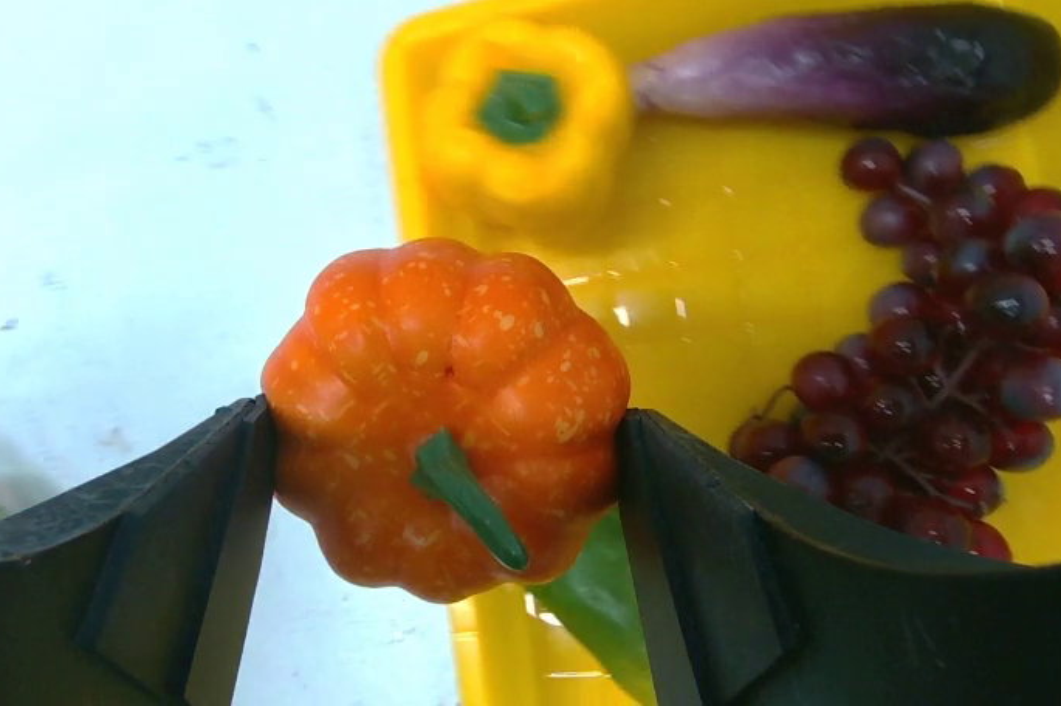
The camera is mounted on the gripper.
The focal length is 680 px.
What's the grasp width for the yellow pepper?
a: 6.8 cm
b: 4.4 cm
a
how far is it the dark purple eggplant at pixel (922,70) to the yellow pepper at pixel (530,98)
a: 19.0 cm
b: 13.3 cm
b
